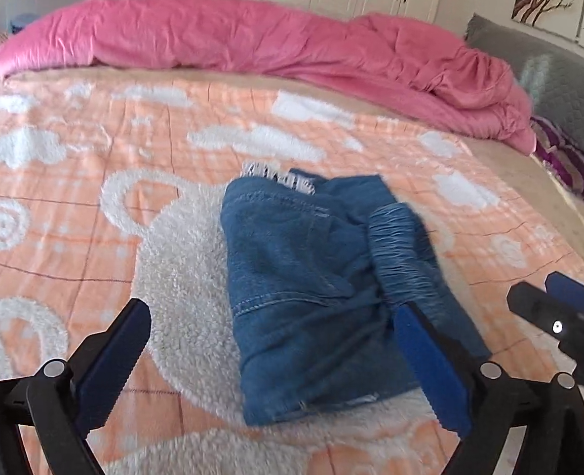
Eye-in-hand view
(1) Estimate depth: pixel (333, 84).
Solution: About 70.4 cm
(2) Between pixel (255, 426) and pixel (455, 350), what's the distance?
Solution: About 11.7 cm
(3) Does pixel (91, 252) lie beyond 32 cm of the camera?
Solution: No
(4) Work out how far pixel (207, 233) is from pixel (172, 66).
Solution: About 57.8 cm
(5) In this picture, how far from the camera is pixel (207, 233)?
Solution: About 25.1 cm
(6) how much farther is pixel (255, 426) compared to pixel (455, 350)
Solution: About 6.6 cm
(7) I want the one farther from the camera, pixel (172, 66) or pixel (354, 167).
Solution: Pixel (172, 66)
